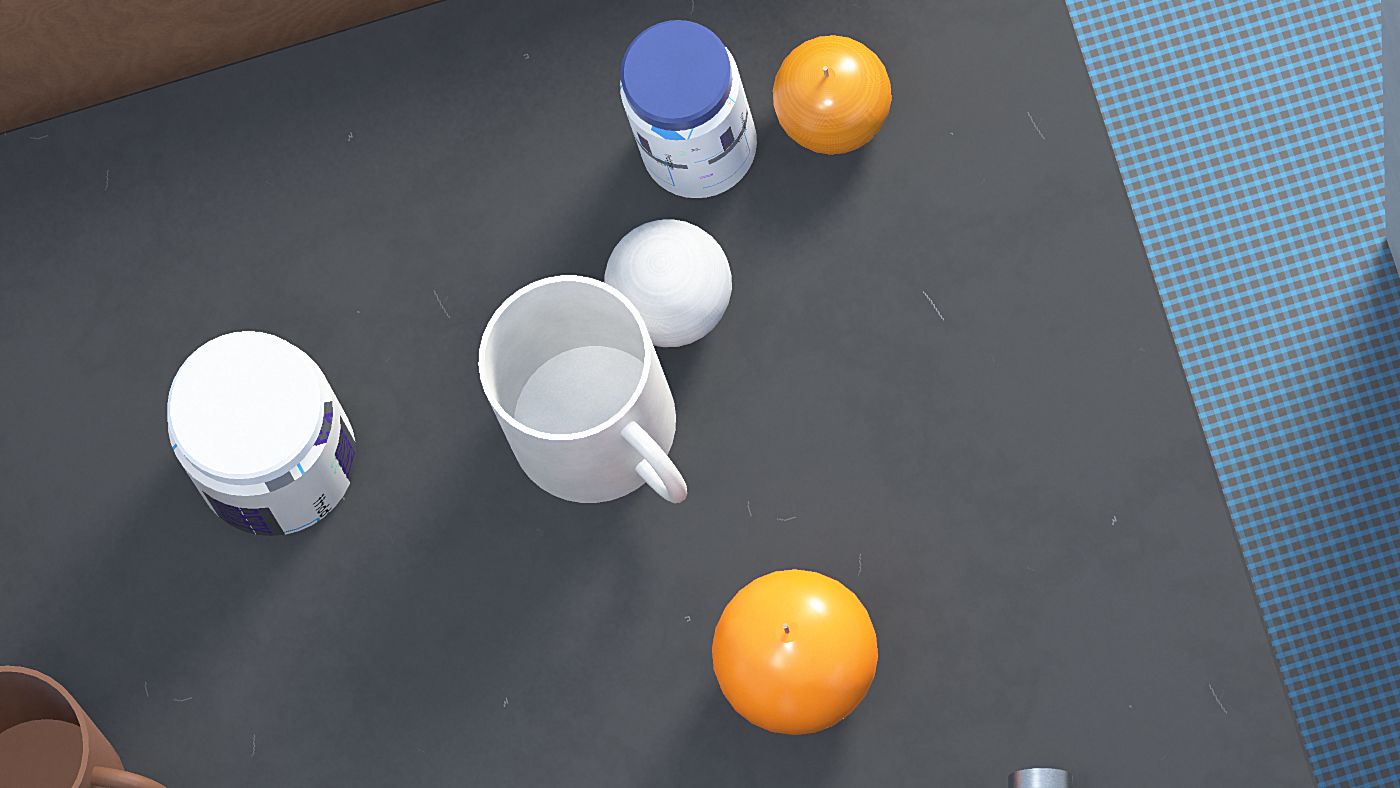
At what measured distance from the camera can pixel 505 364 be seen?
312.2cm

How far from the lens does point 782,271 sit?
3180 millimetres

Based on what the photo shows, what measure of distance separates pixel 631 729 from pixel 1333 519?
1000mm

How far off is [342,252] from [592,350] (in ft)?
0.49

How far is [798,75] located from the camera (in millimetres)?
3154

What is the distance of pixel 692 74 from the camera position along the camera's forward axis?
309.8cm

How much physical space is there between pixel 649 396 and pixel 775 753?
196 mm

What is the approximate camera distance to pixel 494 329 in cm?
307.8

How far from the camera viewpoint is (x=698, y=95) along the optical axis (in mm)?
3094

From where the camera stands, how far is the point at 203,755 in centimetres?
313.3

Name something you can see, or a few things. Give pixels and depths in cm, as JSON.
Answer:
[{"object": "mug", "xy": [580, 391], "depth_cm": 316.7}]

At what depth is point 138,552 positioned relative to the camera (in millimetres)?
3172

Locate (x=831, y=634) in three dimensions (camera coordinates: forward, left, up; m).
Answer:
(3.038, -0.066, -0.121)

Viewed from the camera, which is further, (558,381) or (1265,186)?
(1265,186)

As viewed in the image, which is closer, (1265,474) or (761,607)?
(761,607)

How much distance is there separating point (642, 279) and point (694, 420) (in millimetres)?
88

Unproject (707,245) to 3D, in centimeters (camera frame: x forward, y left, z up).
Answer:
(313.2, -0.4, 7.7)
